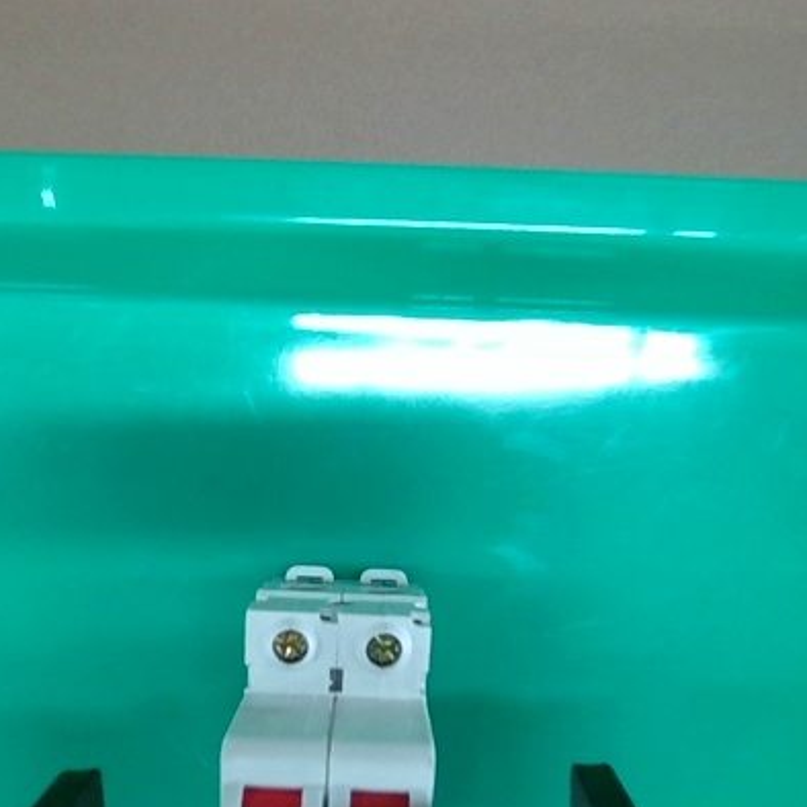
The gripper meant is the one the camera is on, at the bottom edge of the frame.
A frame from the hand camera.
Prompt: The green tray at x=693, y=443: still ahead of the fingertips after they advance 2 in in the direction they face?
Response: No

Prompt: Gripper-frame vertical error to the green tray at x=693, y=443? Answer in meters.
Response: up 0.068

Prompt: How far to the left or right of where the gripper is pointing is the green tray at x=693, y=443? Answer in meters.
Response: right 0.085

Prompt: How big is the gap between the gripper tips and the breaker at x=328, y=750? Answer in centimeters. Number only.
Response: 2.7

